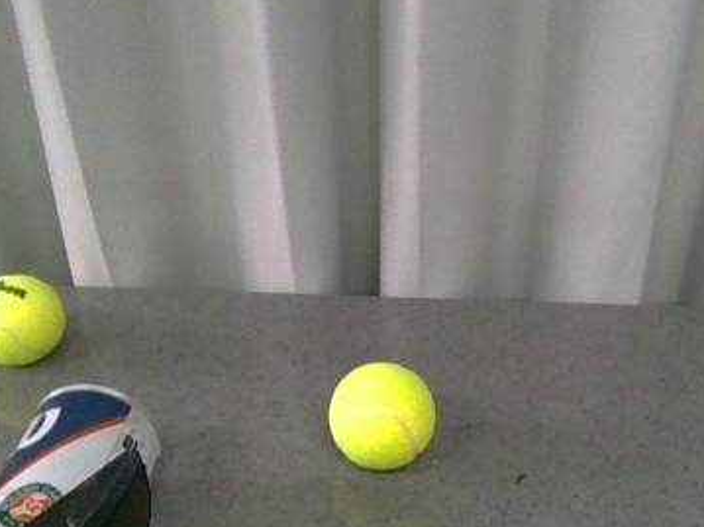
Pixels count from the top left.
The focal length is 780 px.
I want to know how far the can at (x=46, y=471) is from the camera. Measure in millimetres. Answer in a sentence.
The distance from the camera to the can at (x=46, y=471) is 401 millimetres.
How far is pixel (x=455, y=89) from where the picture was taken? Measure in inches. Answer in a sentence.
The depth of pixel (x=455, y=89) is 24.0 inches.
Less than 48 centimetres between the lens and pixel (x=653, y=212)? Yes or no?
No.
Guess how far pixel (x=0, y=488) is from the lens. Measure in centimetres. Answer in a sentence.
The distance from the camera to pixel (x=0, y=488) is 39.4 centimetres.
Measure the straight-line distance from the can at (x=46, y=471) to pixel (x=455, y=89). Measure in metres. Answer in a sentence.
From the can at (x=46, y=471) to pixel (x=455, y=89) it is 0.397 metres.
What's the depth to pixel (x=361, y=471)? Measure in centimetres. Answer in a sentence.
Relative to the camera, pixel (x=361, y=471) sits at a depth of 49.7 centimetres.
